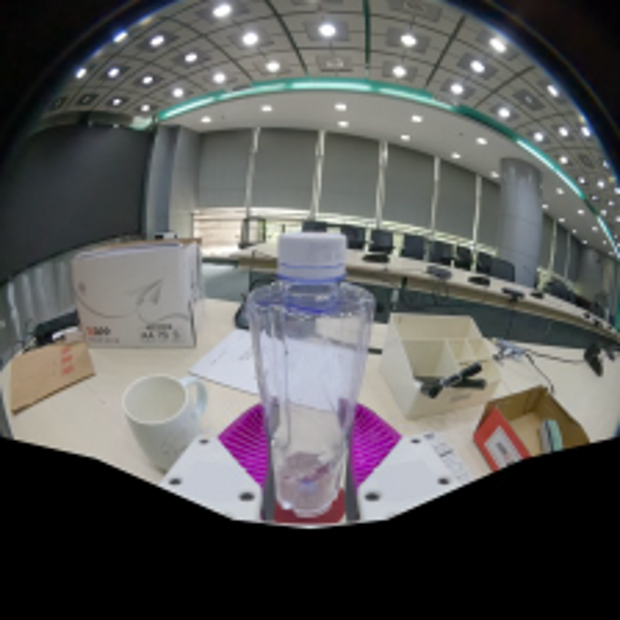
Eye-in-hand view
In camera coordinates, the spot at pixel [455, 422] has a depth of 0.328 m.
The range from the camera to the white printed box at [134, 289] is 0.386 m.
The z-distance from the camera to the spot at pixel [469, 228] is 4.662 m.
